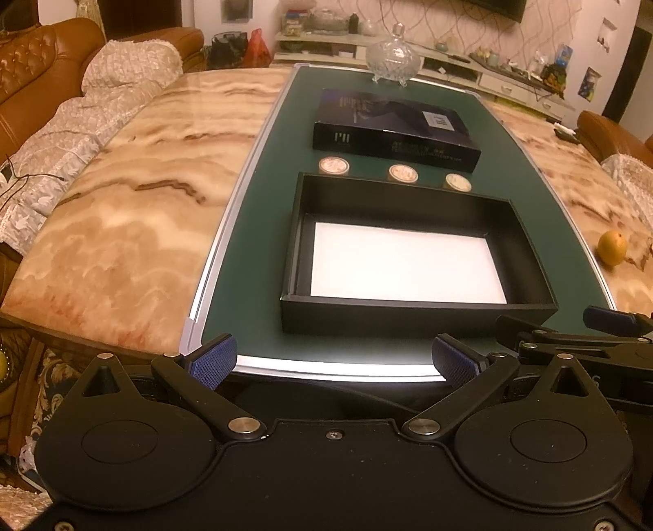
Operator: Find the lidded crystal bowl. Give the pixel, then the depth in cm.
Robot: column 393, row 57, 65.0 cm
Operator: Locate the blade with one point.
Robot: not found
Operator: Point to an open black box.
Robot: column 526, row 245
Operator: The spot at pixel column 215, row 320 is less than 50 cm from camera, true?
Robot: yes
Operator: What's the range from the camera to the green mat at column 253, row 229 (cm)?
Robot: 34.9 cm
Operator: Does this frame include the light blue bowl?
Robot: no
